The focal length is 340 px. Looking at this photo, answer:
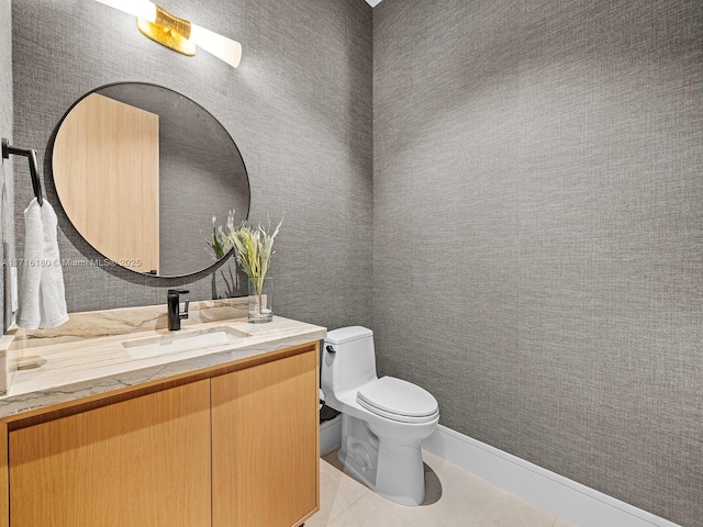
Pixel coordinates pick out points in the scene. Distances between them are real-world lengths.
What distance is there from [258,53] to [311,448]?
1846 mm

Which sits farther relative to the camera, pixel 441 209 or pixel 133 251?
pixel 441 209

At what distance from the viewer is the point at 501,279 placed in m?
1.71

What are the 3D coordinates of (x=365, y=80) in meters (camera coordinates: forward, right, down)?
(2.25, 0.09, -1.21)

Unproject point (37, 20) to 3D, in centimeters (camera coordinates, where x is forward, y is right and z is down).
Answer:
(113, -104, -81)

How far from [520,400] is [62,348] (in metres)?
1.88

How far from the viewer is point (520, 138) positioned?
165 cm

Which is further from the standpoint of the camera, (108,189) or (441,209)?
(441,209)

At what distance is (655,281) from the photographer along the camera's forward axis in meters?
1.32

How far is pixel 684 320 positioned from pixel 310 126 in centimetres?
190

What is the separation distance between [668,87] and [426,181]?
3.48 ft

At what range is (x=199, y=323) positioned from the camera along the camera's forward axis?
4.83 ft

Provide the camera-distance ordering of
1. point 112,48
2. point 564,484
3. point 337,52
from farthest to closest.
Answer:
1. point 337,52
2. point 564,484
3. point 112,48

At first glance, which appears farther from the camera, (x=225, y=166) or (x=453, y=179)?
(x=453, y=179)

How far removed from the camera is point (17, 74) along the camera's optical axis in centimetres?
109

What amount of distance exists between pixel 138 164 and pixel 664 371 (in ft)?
7.24

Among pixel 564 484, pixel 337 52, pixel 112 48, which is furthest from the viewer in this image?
pixel 337 52

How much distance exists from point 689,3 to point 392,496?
7.69 feet

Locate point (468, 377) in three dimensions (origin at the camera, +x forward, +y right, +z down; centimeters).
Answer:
(184, 63, 62)

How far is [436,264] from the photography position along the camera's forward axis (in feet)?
6.43

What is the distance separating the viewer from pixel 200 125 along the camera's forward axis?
150 cm

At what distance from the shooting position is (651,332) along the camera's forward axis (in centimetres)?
133

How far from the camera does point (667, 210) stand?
4.23 feet
